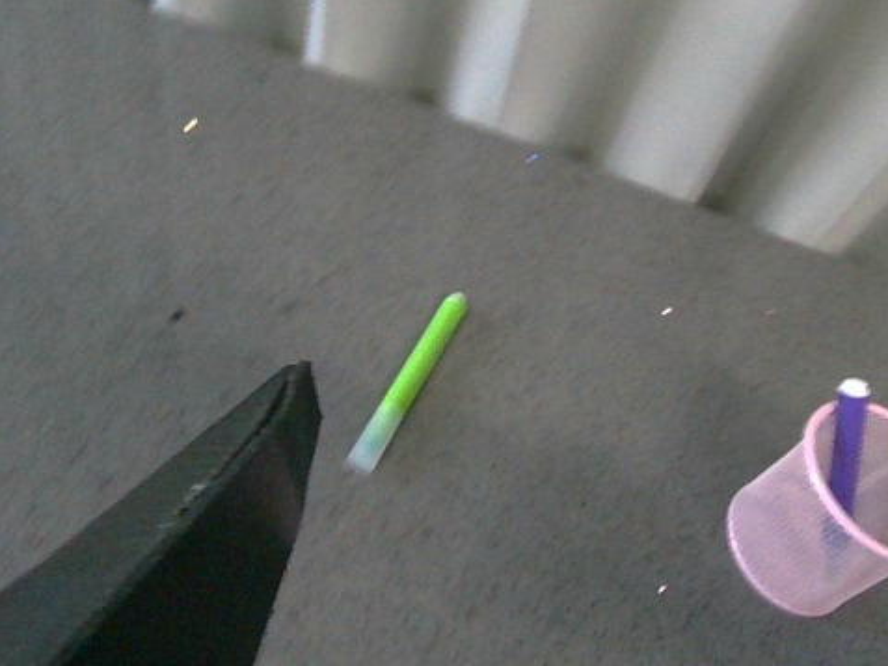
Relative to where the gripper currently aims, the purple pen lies 0.16 meters to the right and 0.19 meters down.
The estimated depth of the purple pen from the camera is 0.38 meters.
